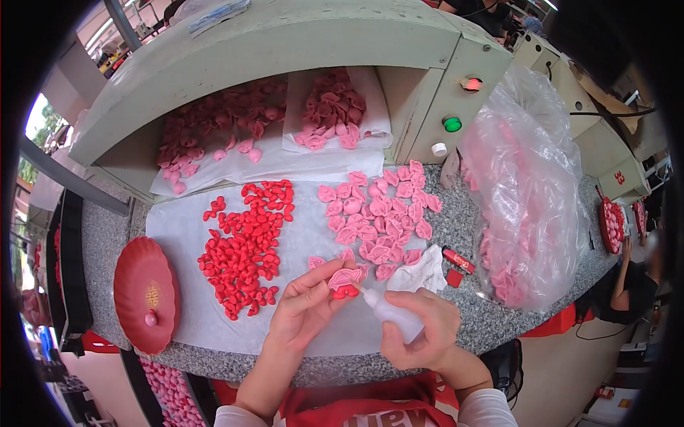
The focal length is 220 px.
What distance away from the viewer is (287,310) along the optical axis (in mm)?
226

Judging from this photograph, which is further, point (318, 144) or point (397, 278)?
point (318, 144)

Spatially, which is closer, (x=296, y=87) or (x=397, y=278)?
(x=397, y=278)

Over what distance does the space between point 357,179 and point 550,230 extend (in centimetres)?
36.6

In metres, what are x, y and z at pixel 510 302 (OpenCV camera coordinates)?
(0.318, 0.138, 0.314)

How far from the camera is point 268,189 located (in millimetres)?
378

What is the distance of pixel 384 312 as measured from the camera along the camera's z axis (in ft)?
0.630

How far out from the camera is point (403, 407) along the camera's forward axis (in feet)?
0.728

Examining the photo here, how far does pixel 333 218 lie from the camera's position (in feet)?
1.197

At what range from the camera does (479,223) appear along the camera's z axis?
373 millimetres

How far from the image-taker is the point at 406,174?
0.383 metres

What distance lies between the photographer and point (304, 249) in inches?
14.06

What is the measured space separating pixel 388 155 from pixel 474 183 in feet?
0.614

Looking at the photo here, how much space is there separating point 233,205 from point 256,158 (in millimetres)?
99

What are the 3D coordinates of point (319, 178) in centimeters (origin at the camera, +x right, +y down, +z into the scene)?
(-4.6, -9.6, 38.8)

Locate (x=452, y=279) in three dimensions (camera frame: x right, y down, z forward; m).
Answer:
(0.189, 0.086, 0.343)

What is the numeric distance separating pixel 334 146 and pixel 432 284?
302mm

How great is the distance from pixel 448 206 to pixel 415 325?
28.0 centimetres

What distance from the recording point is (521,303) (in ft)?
0.992

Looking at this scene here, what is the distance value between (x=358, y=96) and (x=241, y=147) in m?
0.257

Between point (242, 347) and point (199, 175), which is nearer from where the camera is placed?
point (242, 347)
